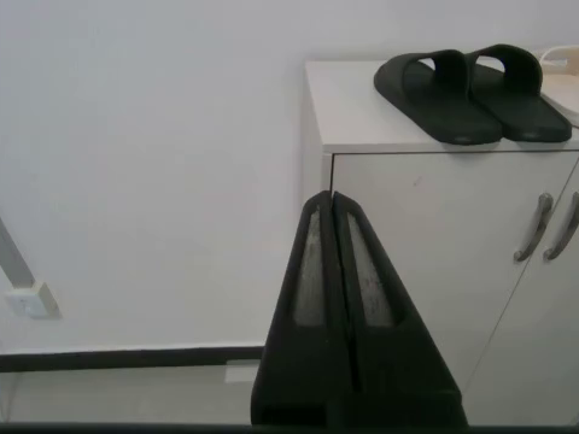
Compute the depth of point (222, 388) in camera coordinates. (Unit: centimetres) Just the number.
86.6
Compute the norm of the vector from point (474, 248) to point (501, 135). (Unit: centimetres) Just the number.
13.0
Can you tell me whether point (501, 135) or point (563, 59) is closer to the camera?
point (501, 135)
